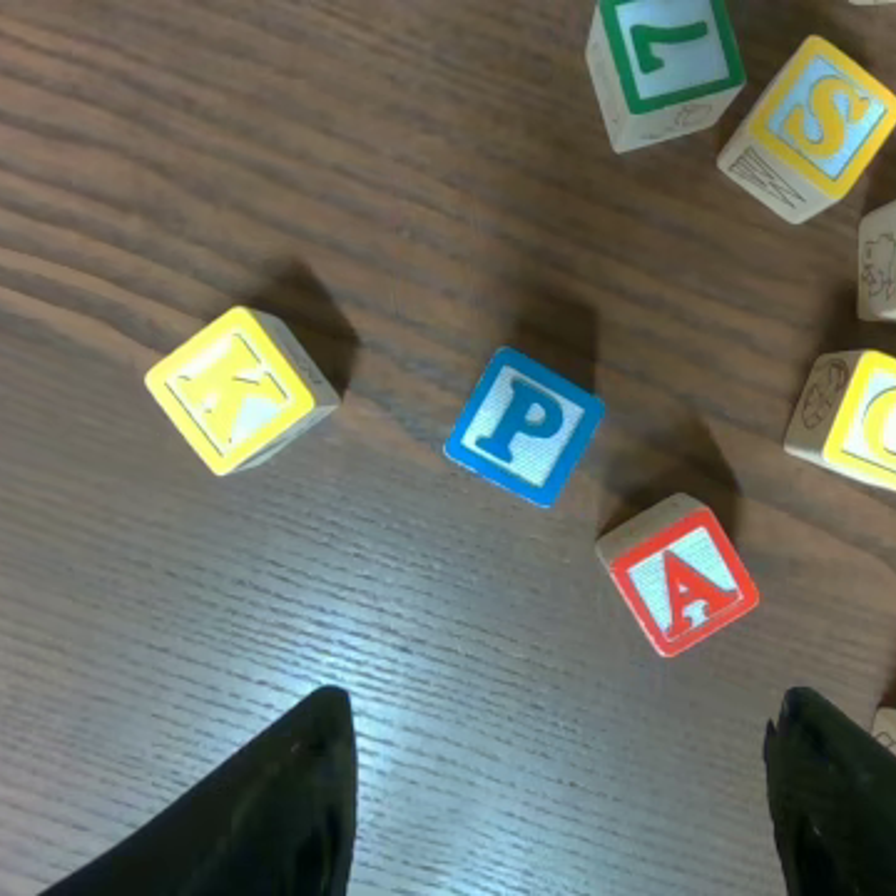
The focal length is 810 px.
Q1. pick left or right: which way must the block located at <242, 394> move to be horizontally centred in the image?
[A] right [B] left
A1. [A] right

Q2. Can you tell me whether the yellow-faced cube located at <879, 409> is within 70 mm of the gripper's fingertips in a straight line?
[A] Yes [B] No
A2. [B] No

